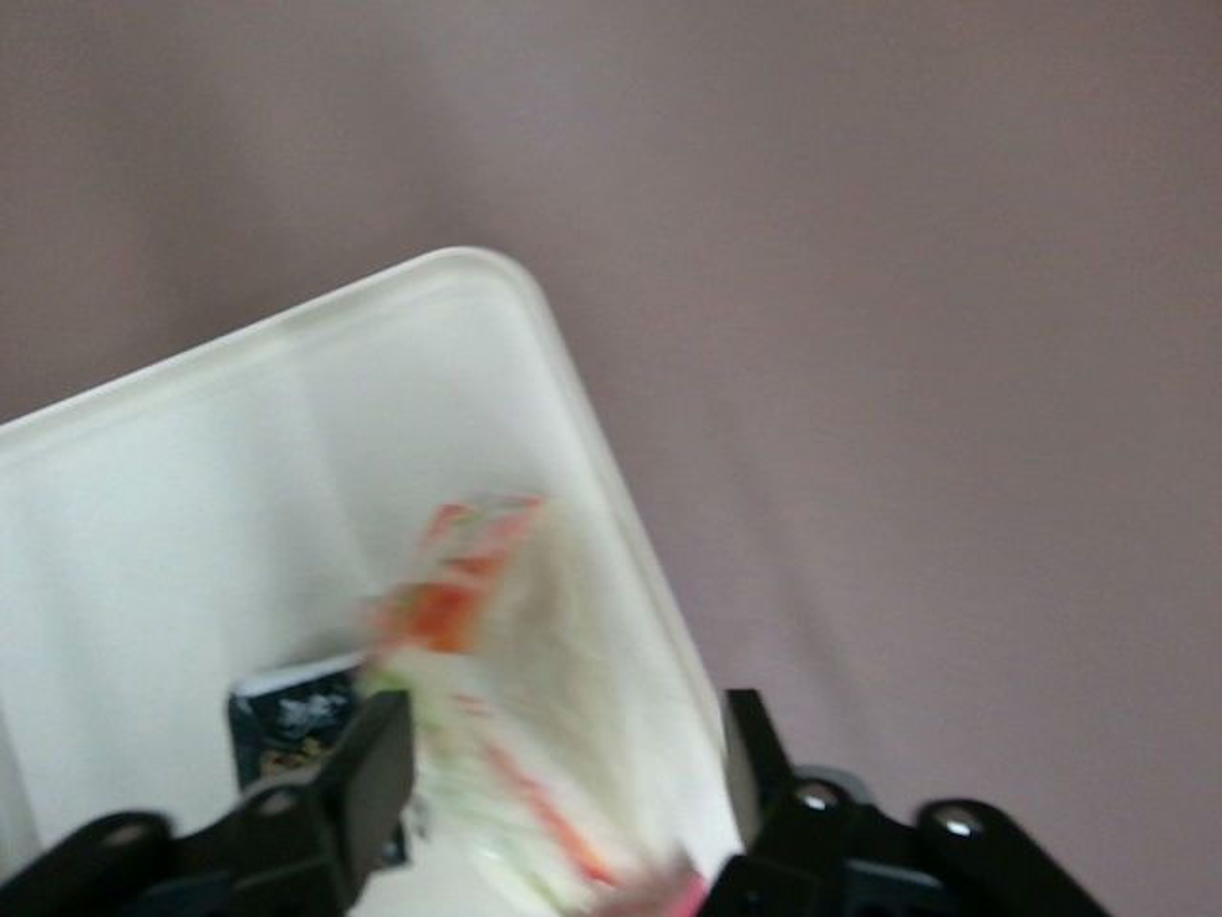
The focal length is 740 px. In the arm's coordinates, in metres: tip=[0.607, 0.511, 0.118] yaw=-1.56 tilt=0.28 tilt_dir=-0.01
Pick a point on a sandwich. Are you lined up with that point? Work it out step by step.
Sandwich: at (480, 633)
Where the gripper would land: (594, 650)
Gap right in the image: about -0.039 m
Gap up in the image: about 0.008 m
Image right, in the arm's axes = (cos(yaw), sin(yaw)) = (cos(-1.56), sin(-1.56)) = (0.011, -1.000)
Image up, in the arm's axes = (-sin(yaw), cos(yaw)) = (1.000, 0.011)
Move = gap right * image right + gap up * image up = -0.039 * (0.011, -1.000) + 0.008 * (1.000, 0.011) = (0.008, 0.039) m
Target = tip + move = (0.607, 0.511) + (0.008, 0.039) = (0.615, 0.550) m
Distance to move = sqrt(0.008^2 + 0.039^2) = 0.040 m
Lined up (within 0.02 m)? 0.040 >= 0.02, so no
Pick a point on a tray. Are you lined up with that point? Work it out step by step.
Tray: at (212, 497)
Where the gripper would land: (594, 650)
Gap right in the image: about -0.148 m
Gap up in the image: about 0.061 m
Image right, in the arm's axes = (cos(yaw), sin(yaw)) = (cos(-1.56), sin(-1.56)) = (0.011, -1.000)
Image up, in the arm's axes = (-sin(yaw), cos(yaw)) = (1.000, 0.011)
Move = gap right * image right + gap up * image up = -0.148 * (0.011, -1.000) + 0.061 * (1.000, 0.011) = (0.059, 0.149) m
Target = tip + move = (0.607, 0.511) + (0.059, 0.149) = (0.666, 0.660) m
Distance to move = sqrt(0.059^2 + 0.149^2) = 0.160 m
Lined up (within 0.02 m)? 0.160 >= 0.02, so no
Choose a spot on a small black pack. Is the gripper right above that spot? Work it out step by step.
Small black pack: at (289, 717)
Where the gripper would land: (594, 650)
Gap right in the image: about -0.101 m
Gap up in the image: about -0.018 m
Image right, in the arm's axes = (cos(yaw), sin(yaw)) = (cos(-1.56), sin(-1.56)) = (0.011, -1.000)
Image up, in the arm's axes = (-sin(yaw), cos(yaw)) = (1.000, 0.011)
Move = gap right * image right + gap up * image up = -0.101 * (0.011, -1.000) + (-0.018) * (1.000, 0.011) = (-0.019, 0.101) m
Target = tip + move = (0.607, 0.511) + (-0.019, 0.101) = (0.588, 0.612) m
Distance to move = sqrt((-0.019)^2 + 0.101^2) = 0.103 m
Lined up (within 0.02 m)? 0.103 >= 0.02, so no
